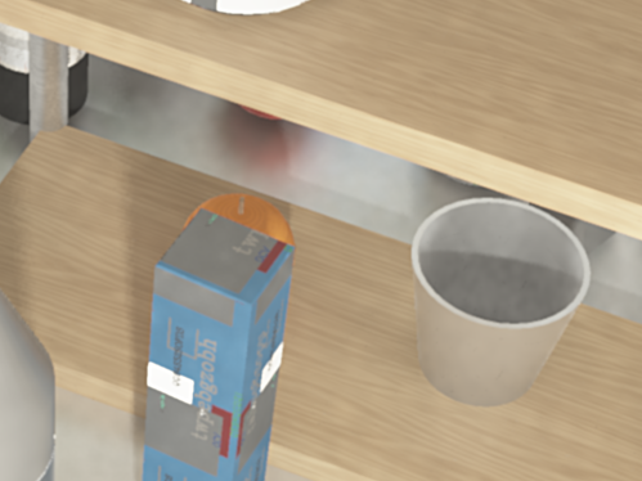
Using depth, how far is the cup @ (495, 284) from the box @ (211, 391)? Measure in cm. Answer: Around 24.3cm
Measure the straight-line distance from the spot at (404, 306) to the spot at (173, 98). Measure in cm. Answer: Around 21.8cm
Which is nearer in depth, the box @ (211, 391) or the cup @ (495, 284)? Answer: The box
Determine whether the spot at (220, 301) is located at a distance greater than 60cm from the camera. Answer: Yes
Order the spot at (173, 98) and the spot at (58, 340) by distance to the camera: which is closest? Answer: The spot at (58, 340)
